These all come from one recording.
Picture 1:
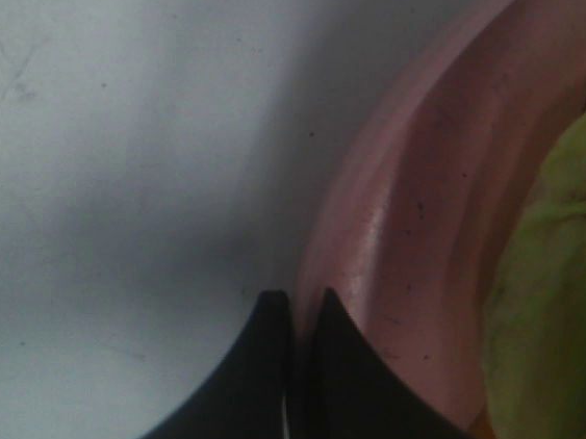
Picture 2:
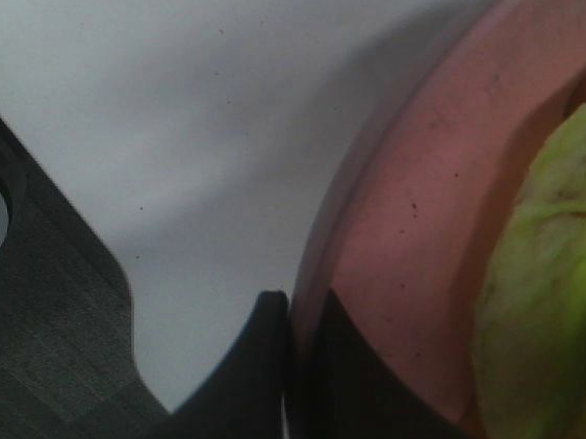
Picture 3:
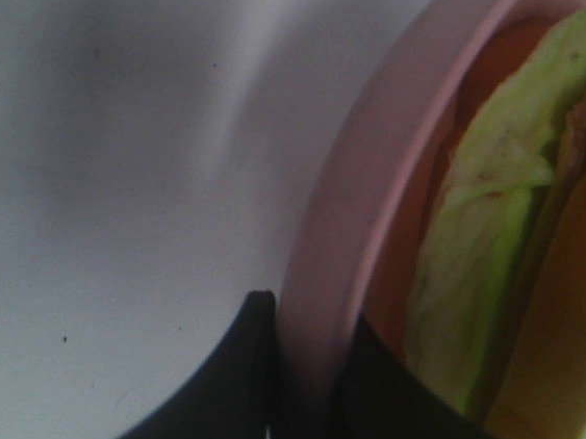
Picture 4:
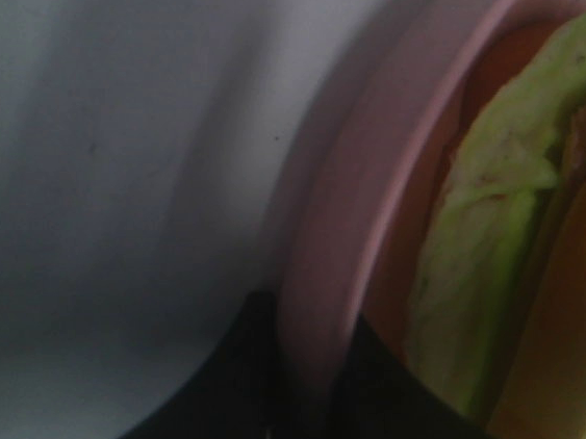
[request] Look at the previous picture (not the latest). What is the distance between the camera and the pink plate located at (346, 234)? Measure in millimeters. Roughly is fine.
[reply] 82 millimeters
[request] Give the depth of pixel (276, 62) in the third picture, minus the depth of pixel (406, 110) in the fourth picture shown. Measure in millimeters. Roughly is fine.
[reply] 114 millimeters
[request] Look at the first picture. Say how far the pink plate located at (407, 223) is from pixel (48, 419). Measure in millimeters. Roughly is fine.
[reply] 102 millimeters
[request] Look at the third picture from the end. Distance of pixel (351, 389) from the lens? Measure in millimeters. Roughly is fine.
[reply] 78 millimeters
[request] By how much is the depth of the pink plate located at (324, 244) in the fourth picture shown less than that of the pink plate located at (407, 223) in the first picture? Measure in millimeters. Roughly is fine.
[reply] 37 millimeters
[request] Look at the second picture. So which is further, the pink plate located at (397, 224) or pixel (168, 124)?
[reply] Pixel (168, 124)
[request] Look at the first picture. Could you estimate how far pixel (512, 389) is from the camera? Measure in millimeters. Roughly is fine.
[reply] 120 millimeters
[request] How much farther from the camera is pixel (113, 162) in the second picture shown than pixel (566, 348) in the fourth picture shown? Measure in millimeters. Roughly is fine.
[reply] 89 millimeters
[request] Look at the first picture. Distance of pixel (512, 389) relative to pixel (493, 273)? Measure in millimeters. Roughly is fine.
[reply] 27 millimeters
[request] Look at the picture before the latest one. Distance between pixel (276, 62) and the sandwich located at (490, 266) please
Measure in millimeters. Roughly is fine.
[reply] 116 millimeters
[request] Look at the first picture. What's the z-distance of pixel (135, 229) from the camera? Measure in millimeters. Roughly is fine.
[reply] 123 millimeters
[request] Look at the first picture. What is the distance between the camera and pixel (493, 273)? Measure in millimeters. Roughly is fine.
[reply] 132 millimeters
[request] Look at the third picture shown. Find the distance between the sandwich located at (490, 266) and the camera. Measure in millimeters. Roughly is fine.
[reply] 119 millimeters
